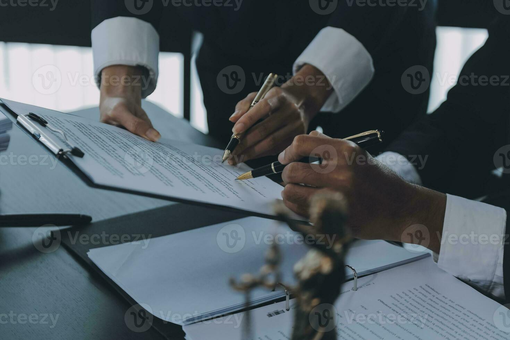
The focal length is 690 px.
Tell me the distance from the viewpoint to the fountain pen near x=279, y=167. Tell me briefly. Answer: 66.4 centimeters, roughly.
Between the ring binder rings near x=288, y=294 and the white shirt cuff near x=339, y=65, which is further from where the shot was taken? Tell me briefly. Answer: Looks like the white shirt cuff.
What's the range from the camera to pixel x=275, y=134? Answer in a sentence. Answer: Its depth is about 81.6 centimeters.
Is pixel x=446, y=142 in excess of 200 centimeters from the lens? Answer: No.
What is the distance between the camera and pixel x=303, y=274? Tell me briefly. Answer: Around 39.7 centimeters.
